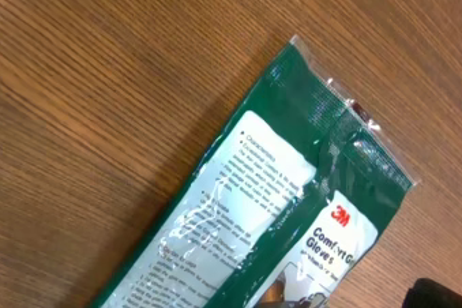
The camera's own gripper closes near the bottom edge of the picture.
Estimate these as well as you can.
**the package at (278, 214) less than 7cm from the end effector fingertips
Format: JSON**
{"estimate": false}

